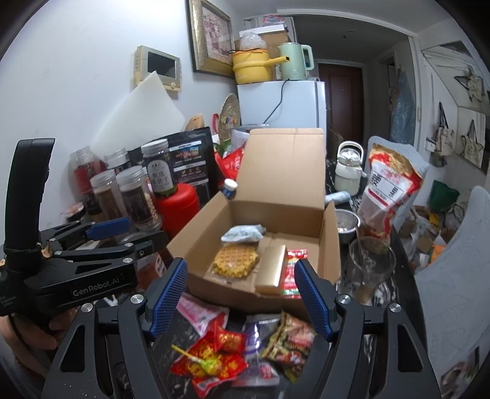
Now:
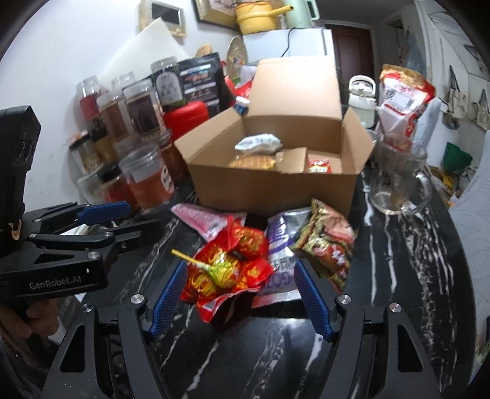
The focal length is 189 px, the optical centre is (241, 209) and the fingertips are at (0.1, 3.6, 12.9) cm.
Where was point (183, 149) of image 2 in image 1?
[174, 253]
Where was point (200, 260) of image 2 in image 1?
[193, 354]
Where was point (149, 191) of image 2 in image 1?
[144, 280]
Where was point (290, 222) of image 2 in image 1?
[263, 328]
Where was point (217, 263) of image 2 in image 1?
[206, 357]
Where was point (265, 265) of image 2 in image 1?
[241, 361]
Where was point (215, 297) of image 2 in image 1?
[205, 378]
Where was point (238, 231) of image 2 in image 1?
[222, 336]
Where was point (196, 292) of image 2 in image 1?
[191, 373]
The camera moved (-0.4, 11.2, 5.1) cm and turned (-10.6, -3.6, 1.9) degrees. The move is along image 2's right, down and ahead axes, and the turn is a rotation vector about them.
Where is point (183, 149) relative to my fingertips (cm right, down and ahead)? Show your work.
Same point in image 1: (174, 253)
Lens distortion: too large to triangulate
Depth: about 27.0 cm
Right of the camera: about -8.8 cm
Down from the camera: about -9.2 cm
From the fingertips = (right, down, depth) - fingertips = (-8.8, -9.2, 27.0) - (0.1, 3.6, 12.9) = (-8.9, -12.8, 14.1) cm
Is that point where the fingertips would close? no
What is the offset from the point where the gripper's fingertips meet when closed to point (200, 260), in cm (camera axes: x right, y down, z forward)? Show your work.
Same point in image 1: (193, 354)
Lens distortion: too large to triangulate
Depth: about 20.2 cm
Right of the camera: about -4.6 cm
Down from the camera: about 5.7 cm
From the fingertips = (right, down, depth) - fingertips = (-4.6, 5.7, 20.2) - (0.1, 3.6, 12.9) = (-4.7, 2.1, 7.3) cm
Is that point where the fingertips would close? no
